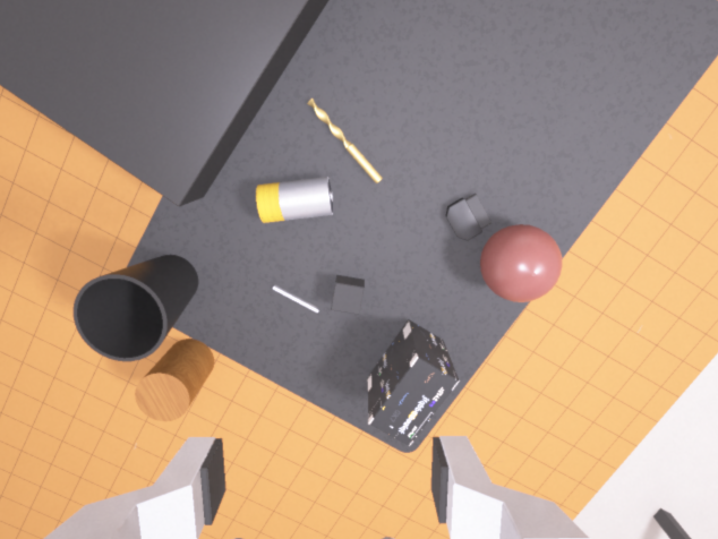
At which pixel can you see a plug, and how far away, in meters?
(468, 217), 0.419 meters

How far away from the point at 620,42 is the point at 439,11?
5.94 inches

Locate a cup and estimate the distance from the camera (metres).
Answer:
(133,310), 0.411 metres

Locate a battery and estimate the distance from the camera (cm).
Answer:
(295, 199), 39.2 cm

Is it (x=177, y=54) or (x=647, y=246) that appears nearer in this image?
(x=177, y=54)

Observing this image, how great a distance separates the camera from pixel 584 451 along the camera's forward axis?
495 mm

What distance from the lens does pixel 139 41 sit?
335 millimetres

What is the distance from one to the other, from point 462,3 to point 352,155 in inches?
5.87

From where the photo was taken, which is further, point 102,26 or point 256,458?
point 256,458

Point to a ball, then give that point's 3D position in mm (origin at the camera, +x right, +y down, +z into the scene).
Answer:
(521,263), at (129, -5, 373)

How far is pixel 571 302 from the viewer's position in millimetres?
450

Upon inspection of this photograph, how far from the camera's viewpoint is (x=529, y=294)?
384mm

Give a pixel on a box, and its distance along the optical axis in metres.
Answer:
(410, 383), 0.384 metres

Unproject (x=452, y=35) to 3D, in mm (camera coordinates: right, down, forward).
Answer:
(77, -192, 387)

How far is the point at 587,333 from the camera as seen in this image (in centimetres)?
45.9

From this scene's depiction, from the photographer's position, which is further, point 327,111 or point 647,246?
point 647,246

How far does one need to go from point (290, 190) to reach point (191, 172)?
3.08 inches

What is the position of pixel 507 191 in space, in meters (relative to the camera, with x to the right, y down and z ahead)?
(0.133, -0.069, 0.422)

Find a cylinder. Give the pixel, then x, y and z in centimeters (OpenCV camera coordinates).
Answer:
(174, 381), at (-15.5, 9.4, 39.8)

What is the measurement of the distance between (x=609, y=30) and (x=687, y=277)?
0.774 feet

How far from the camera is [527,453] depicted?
496 mm

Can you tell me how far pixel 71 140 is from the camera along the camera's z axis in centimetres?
41.3

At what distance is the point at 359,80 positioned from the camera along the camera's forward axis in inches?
15.64
